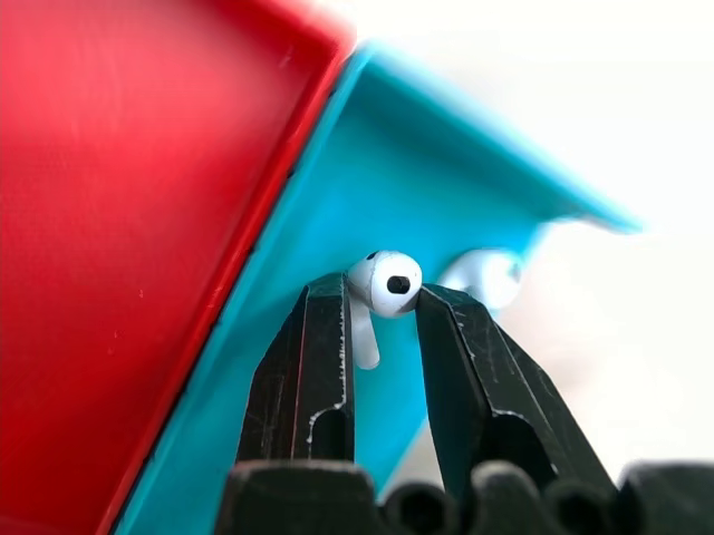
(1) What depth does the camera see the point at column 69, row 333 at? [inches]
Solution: 3.7 inches.
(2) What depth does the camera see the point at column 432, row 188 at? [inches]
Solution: 4.4 inches.
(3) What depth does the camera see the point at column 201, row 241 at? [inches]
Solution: 3.8 inches.
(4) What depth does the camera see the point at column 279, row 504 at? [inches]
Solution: 1.7 inches.
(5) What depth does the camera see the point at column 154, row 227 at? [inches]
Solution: 3.7 inches.
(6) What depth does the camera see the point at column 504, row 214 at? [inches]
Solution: 4.8 inches.
